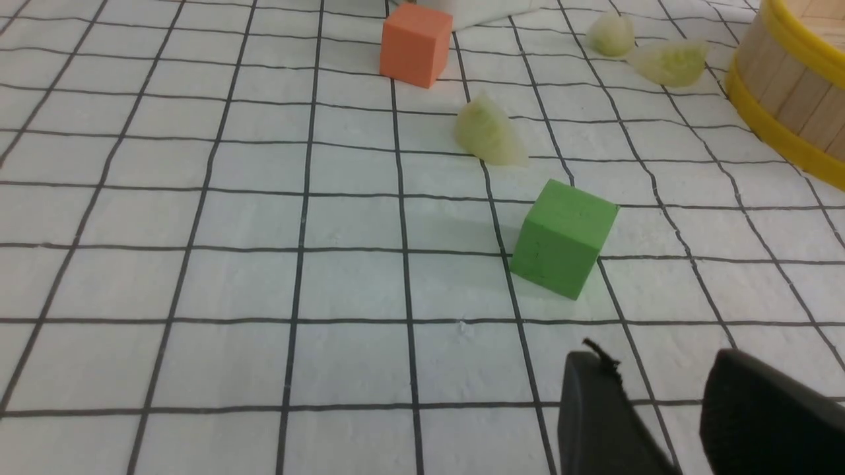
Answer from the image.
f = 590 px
**If a cloth were dragged sideways across the view toward the left, which would be the final one it met, the orange cube at (418, 25) or the green cube at (570, 218)?**
The orange cube.

**Is the horizontal gap from the green cube at (570, 218) to the right edge bigger than half the image width?**
No.

